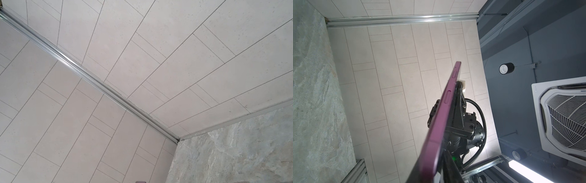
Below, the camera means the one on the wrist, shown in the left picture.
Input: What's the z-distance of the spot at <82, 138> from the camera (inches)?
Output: 31.1 in.
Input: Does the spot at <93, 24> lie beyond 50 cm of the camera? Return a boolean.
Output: True
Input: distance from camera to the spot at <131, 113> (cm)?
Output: 94.3 cm.
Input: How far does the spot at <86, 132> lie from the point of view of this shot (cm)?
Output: 80.7 cm.
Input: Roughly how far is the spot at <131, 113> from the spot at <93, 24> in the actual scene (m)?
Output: 0.417 m.
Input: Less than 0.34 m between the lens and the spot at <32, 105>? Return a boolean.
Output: False
